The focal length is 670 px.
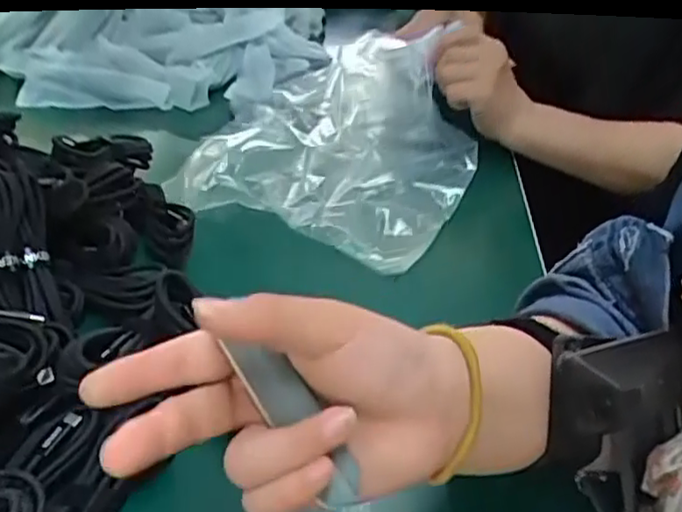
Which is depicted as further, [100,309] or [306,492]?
[100,309]

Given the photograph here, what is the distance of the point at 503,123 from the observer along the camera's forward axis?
66.2 centimetres

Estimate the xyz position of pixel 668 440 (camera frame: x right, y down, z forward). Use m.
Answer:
(0.150, 0.084, 0.306)

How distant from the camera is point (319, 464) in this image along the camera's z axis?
233 millimetres

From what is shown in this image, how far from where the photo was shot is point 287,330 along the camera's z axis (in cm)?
22.8

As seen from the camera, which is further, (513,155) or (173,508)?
(513,155)

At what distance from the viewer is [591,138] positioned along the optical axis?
0.689m

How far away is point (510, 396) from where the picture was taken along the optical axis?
0.285 m

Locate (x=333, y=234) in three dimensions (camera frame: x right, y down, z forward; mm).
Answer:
(-6, -17, 520)

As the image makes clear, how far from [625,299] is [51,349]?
0.942ft

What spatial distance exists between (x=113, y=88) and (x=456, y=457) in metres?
0.633

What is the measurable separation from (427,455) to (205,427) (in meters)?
0.085

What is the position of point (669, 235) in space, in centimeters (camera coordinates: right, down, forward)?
(16.8, -1.1, 34.2)

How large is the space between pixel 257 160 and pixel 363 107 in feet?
0.592

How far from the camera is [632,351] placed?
0.284m

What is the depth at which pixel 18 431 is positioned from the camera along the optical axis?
334 millimetres

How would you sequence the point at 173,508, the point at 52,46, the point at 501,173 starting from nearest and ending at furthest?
the point at 173,508
the point at 501,173
the point at 52,46

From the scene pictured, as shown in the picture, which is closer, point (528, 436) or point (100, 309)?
point (528, 436)

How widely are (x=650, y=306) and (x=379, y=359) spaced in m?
0.151

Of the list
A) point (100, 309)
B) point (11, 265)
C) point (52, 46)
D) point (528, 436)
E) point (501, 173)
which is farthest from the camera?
point (52, 46)

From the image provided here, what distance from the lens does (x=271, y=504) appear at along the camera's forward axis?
9.22 inches

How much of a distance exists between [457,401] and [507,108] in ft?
1.485

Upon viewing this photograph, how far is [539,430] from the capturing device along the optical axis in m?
0.290
